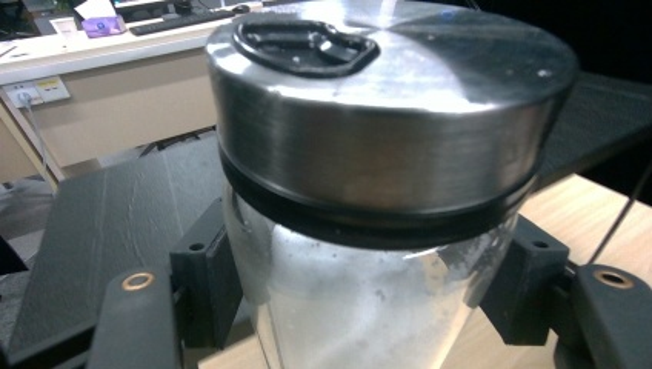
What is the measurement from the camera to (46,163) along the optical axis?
1319 mm

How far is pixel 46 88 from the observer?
1.206 m

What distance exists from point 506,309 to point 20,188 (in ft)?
8.078

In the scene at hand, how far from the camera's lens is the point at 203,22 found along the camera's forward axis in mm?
1461

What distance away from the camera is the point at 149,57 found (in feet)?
4.265

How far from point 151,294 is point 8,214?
7.245ft

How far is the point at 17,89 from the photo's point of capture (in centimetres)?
117.3

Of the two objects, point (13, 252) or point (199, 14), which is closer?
point (13, 252)

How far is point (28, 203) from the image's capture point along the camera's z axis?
169.9 cm

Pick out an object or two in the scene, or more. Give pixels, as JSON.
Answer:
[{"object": "lid", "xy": [392, 108]}]

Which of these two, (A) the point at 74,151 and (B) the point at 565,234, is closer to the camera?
(B) the point at 565,234

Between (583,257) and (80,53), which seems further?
(80,53)

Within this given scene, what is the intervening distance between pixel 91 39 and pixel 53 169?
0.562m

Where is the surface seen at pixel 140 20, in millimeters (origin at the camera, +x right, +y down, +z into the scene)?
(-882, -780, 1573)

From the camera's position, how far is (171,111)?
1433 mm

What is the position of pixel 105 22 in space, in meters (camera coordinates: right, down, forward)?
(-0.924, -0.680, 1.383)

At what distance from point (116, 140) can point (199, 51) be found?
51.5cm

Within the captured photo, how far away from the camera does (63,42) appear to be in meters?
1.369
